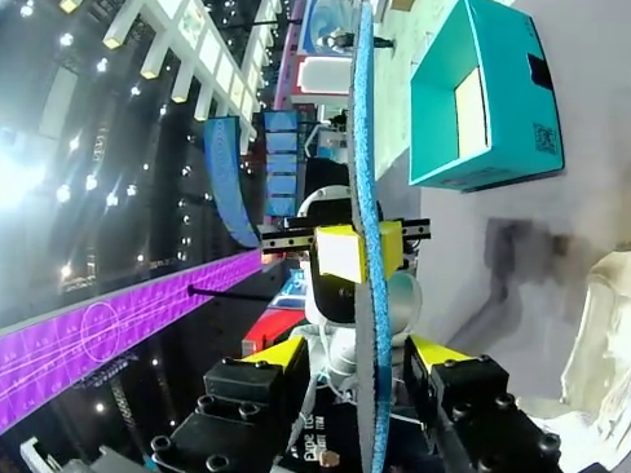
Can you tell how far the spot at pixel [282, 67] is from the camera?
Maybe 7.44 metres.
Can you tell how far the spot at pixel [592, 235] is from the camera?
Maybe 0.21 metres.
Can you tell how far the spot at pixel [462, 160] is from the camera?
Maybe 0.35 metres.
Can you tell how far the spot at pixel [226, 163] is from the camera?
Maybe 7.60 metres.
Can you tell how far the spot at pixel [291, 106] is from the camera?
Maybe 7.71 metres.
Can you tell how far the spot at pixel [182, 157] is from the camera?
Maybe 6.81 metres.
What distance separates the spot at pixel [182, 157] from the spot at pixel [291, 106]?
roughly 3.53 metres
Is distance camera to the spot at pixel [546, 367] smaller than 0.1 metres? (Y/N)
N
